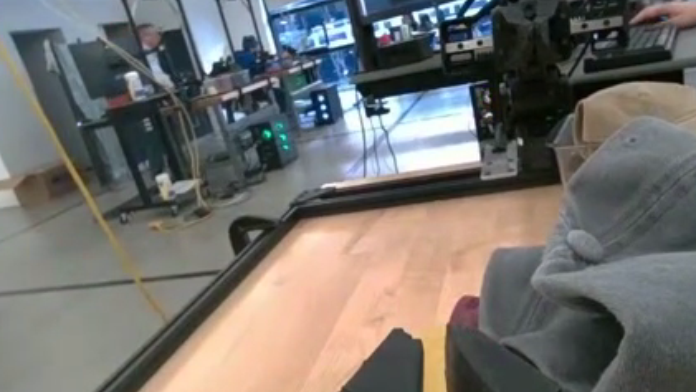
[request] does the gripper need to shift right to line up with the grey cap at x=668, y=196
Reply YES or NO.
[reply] YES
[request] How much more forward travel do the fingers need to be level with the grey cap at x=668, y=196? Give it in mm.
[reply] Roughly 114 millimeters.
